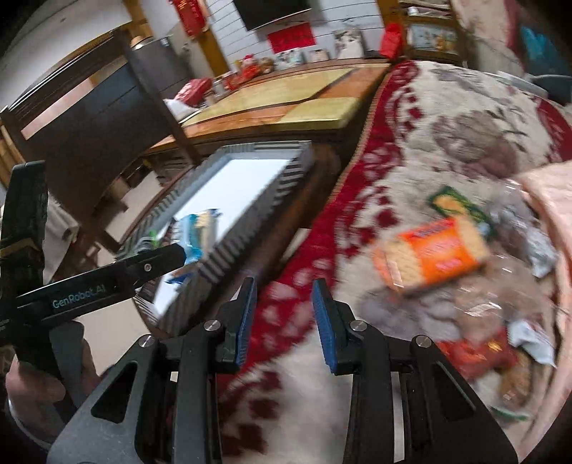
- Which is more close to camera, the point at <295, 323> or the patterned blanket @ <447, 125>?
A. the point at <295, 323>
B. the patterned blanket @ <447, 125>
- A
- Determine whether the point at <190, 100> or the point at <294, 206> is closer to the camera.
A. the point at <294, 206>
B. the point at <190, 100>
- A
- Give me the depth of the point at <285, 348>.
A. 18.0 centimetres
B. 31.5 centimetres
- A
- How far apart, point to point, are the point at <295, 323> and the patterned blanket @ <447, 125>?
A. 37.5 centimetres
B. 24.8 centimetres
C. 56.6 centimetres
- A
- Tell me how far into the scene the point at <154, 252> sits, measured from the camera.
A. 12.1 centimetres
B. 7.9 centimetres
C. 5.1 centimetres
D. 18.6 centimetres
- A
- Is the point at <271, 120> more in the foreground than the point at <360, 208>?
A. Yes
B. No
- B
